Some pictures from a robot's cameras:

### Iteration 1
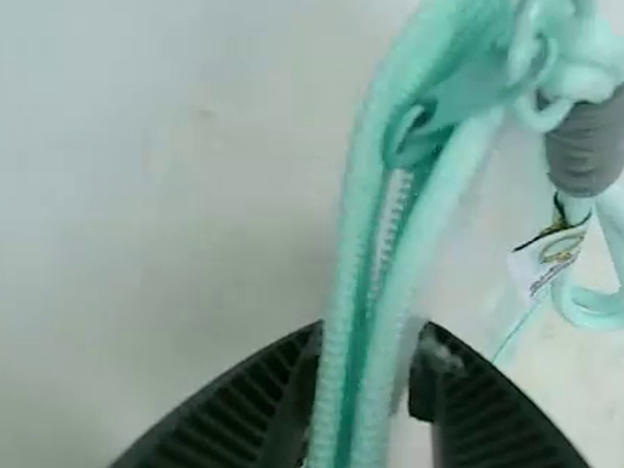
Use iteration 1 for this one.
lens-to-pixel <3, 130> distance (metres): 0.367
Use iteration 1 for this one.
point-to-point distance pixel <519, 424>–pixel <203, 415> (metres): 0.049

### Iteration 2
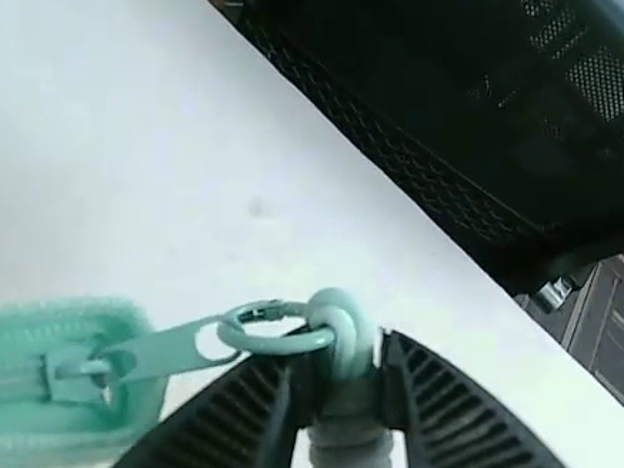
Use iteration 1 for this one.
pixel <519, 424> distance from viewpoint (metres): 0.097
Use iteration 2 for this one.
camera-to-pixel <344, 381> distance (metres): 0.129
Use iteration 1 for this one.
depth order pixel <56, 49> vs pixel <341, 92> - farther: pixel <56, 49>
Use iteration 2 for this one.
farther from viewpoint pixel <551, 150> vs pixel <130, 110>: pixel <551, 150>
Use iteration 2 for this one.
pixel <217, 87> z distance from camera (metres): 0.426
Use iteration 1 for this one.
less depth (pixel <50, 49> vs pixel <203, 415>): pixel <203, 415>
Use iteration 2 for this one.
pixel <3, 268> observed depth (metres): 0.315
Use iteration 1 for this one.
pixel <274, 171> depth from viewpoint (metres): 0.319
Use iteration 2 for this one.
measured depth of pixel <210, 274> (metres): 0.360
